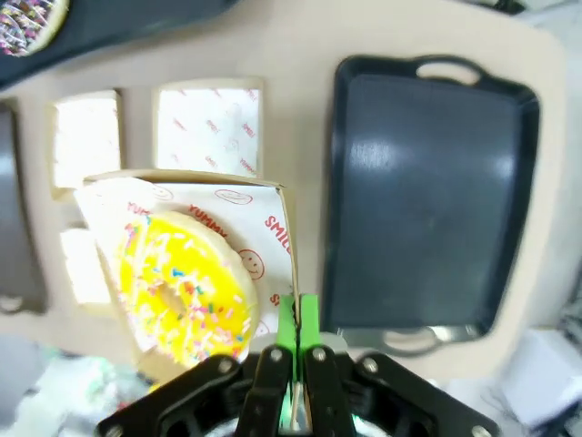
the depth at point (265, 213), in meters? Digits only.

0.140

At what distance from the camera does point (204, 281) appear, in meters? Digits only.

0.141

If I'm looking through this camera, how far away is point (106, 21), in meters? Digits only.

0.325

How much more remote from the camera is point (176, 98) than point (234, 183), in meters? Digits only.

0.231

Please report the distance between the lens and point (386, 40). Report lengths in meters. Digits only.

0.339

depth of point (270, 356)
Report lengths in meters. Digits only.

0.103

Now find how far point (204, 281) is from point (106, 21). Report lengths in meters. Digits only.

0.405

